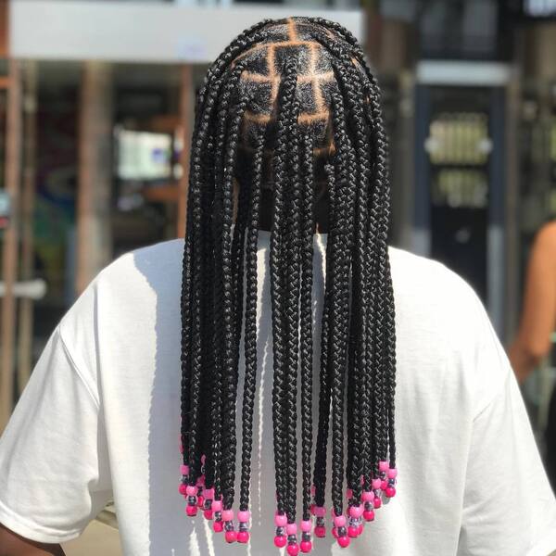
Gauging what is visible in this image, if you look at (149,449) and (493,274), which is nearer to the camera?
(149,449)

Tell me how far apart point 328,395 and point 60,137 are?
483cm

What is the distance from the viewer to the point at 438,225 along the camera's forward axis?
6754 millimetres

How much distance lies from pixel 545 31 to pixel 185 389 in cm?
577

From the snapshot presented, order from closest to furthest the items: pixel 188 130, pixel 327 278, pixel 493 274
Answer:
pixel 327 278 → pixel 188 130 → pixel 493 274

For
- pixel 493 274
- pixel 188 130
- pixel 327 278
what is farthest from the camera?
pixel 493 274

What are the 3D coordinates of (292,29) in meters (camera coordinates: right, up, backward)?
(0.02, 0.29, -1.17)

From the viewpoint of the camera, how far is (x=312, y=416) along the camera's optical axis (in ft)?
3.96

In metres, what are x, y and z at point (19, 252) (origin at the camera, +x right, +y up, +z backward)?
(-1.48, 0.15, -5.70)

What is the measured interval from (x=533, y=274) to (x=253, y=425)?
2.32 meters

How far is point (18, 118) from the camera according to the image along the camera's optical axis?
561 cm

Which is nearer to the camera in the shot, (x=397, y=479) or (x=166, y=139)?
(x=397, y=479)

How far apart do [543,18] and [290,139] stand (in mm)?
5760

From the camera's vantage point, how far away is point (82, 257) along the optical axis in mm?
5828

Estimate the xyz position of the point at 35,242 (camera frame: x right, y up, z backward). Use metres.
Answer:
(-1.40, 0.21, -5.77)

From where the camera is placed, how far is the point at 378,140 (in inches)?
46.5

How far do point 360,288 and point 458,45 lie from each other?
227 inches

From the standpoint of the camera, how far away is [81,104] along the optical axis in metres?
5.71

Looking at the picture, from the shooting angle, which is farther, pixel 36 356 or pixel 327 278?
pixel 36 356

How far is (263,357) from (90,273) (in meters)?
4.76

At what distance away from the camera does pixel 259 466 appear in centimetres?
122

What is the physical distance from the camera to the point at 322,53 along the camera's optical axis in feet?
3.78

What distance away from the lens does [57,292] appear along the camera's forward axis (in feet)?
19.1
